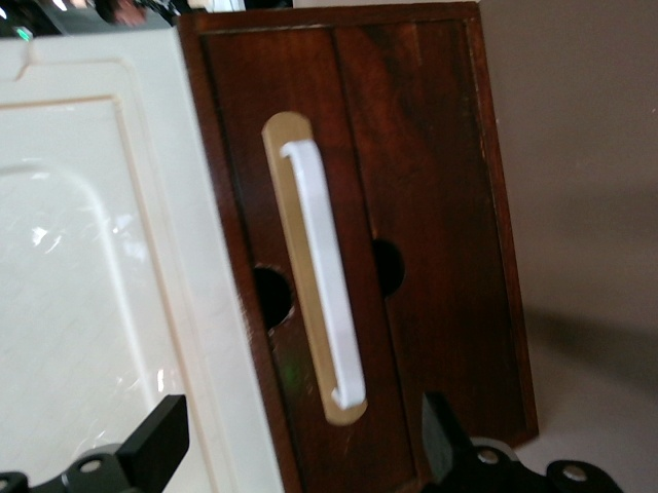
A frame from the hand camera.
[request] What's the distance to the handle near 327,289 from the camera position?
[reply] Maybe 227 mm.
[request] Depth of point 315,357 from the viewer?
[reply] That's 260 mm.
[request] Tell me how far it is between the handle near 327,289 and point 487,414.
[reply] Estimated: 178 mm.
